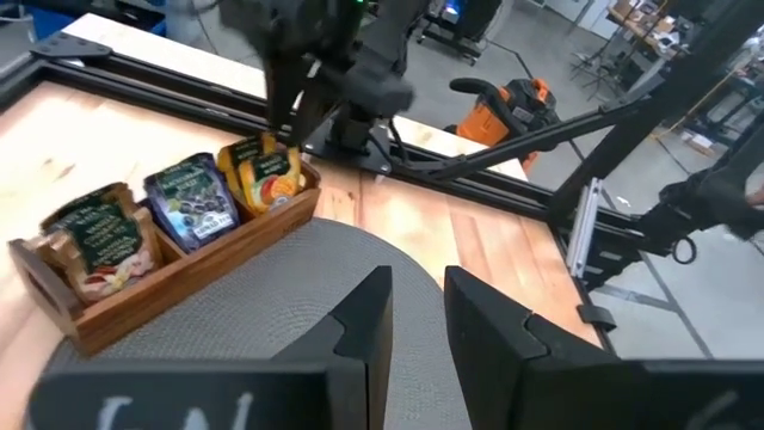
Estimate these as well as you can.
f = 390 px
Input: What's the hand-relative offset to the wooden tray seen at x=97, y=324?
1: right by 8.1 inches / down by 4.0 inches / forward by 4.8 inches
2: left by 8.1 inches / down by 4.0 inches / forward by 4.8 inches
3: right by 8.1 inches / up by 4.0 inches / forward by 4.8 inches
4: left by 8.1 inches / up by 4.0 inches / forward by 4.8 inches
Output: 2: left by 8.1 inches / down by 4.0 inches / forward by 4.8 inches
